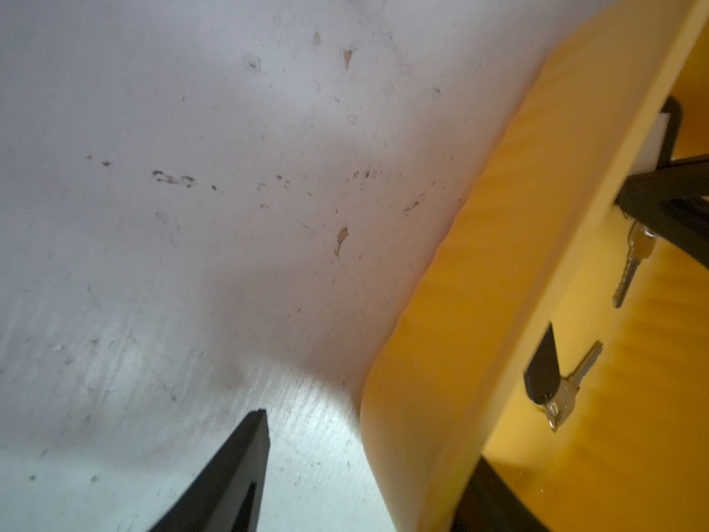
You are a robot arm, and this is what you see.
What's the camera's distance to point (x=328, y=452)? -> 12.5 cm.
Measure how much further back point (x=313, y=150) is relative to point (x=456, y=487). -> 4.0 cm.
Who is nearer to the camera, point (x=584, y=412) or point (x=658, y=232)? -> Point (x=658, y=232).
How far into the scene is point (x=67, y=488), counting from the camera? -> 9.2 cm.
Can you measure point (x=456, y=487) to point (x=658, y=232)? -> 16.0 cm.
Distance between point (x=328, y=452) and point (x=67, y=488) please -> 8.7 cm.
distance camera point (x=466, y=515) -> 6.8 cm.
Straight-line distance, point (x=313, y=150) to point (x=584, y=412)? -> 20.5 cm.
